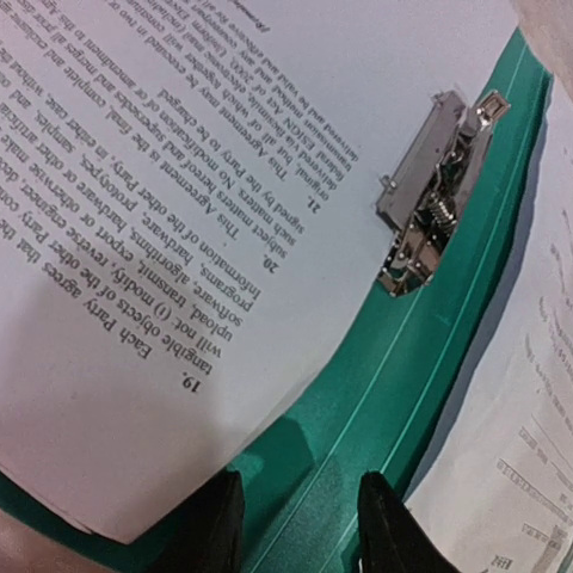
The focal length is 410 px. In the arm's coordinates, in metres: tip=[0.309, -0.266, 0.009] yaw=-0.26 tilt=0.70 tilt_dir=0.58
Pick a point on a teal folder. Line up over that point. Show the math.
Teal folder: pixel (367, 417)
Spot straight below the gripper: (279, 474)
Gap right in the image ≈ 0.030 m
Gap up in the image ≈ 0.013 m
Image right, in the arm's axes = (cos(yaw), sin(yaw)) = (cos(-0.26), sin(-0.26)) = (0.966, -0.257)
Image up, in the arm's axes = (-sin(yaw), cos(yaw)) = (0.257, 0.966)
Move = gap right × image right + gap up × image up = 0.030 × (0.966, -0.257) + 0.013 × (0.257, 0.966) = (0.032, 0.005) m
Target = tip + move = (0.309, -0.266) + (0.032, 0.005) = (0.341, -0.261) m
Distance to move = √(0.032² + 0.005²) = 0.032 m
Already lined up (within 0.02 m)? 0.032 ≥ 0.02, so no
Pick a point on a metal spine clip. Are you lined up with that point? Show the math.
Metal spine clip: pixel (423, 202)
Spot straight below the gripper: (279, 474)
Gap right in the image ≈ 0.047 m
Gap up in the image ≈ 0.080 m
Image right, in the arm's axes = (cos(yaw), sin(yaw)) = (cos(-0.26), sin(-0.26)) = (0.966, -0.257)
Image up, in the arm's axes = (-sin(yaw), cos(yaw)) = (0.257, 0.966)
Move = gap right × image right + gap up × image up = 0.047 × (0.966, -0.257) + 0.080 × (0.257, 0.966) = (0.066, 0.065) m
Target = tip + move = (0.309, -0.266) + (0.066, 0.065) = (0.375, -0.201) m
Distance to move = √(0.066² + 0.065²) = 0.093 m
Lined up (within 0.02 m)? 0.093 ≥ 0.02, so no
